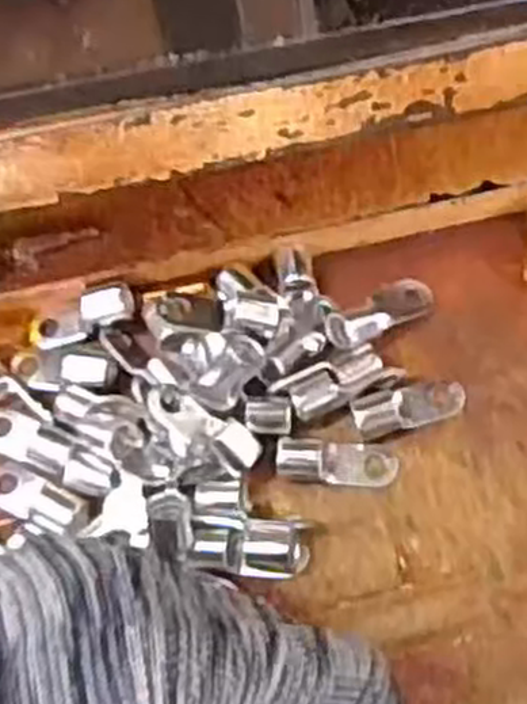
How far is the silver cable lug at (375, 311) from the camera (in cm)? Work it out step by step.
Opposite edges: (328, 338), (430, 288)
True span ≈ 3.3 cm
Span in the image = √((430 - 328)² + (338 - 288)²) = 114 px
Focal length ≈ 1030 px
Distance from the camera = focal length · true span / span in the image = 1030 · 3.3 / 114 = 29.8 cm
